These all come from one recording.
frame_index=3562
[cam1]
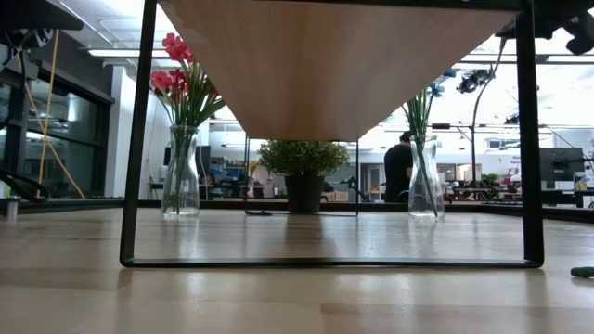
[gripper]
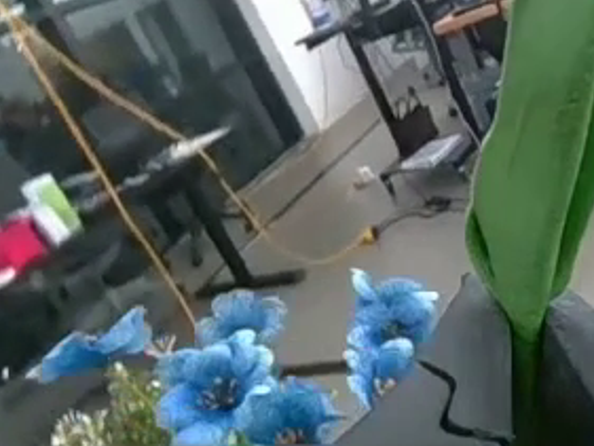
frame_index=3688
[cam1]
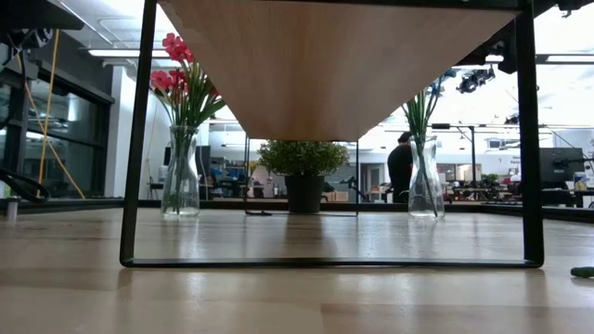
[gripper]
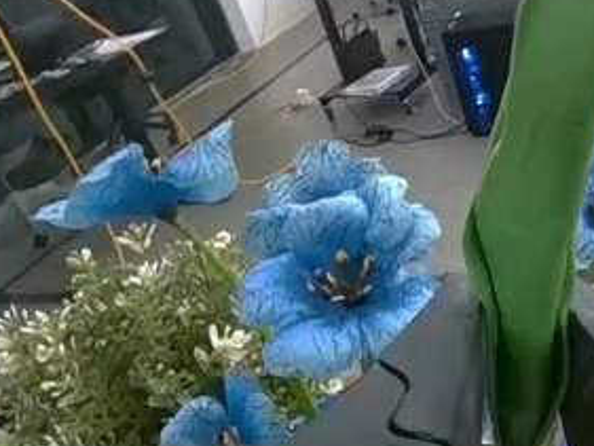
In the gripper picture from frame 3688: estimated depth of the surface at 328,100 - 367 centimeters
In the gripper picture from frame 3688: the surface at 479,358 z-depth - 8 centimeters
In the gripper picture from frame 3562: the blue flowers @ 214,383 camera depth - 24 centimeters
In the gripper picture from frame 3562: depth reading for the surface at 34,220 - 266 centimeters
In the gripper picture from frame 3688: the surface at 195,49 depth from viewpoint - 537 centimeters
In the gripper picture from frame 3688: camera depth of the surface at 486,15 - 263 centimeters
